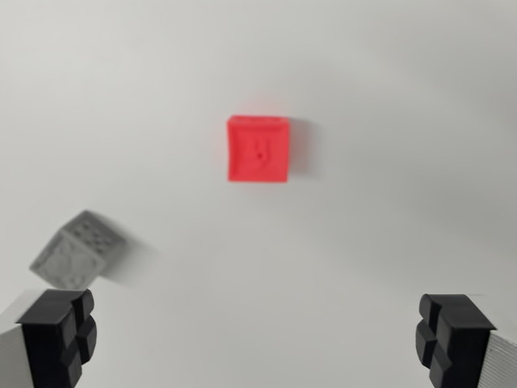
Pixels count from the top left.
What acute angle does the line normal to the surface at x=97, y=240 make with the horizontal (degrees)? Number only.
0

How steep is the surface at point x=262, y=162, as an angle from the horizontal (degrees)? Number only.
11

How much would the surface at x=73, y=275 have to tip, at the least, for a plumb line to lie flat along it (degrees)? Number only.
86

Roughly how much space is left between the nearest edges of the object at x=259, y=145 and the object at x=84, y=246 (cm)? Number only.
14.1

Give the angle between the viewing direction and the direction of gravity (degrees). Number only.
16

